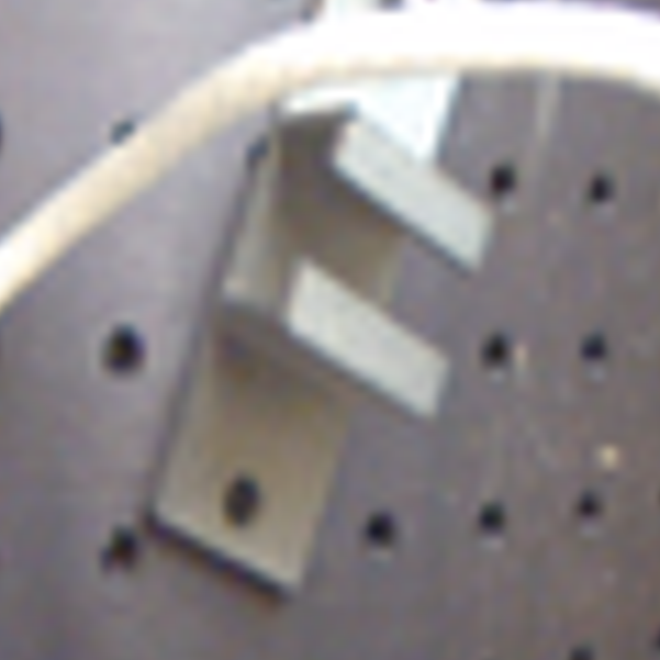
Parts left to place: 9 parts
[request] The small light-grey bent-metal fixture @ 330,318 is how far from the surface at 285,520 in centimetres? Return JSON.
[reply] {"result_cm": 3.8}
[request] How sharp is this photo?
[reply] It is quite blurry, with soft edges and little fine detail.
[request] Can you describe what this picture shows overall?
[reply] A light-grey bent piece with two angled tabs and a hole near its lower end sits at a slant on a dark grey surface dotted with holes. A pale, curved cable-like strip arcs across the top of the view.
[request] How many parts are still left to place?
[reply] 9 parts
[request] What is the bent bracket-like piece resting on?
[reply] A grey surface with holes
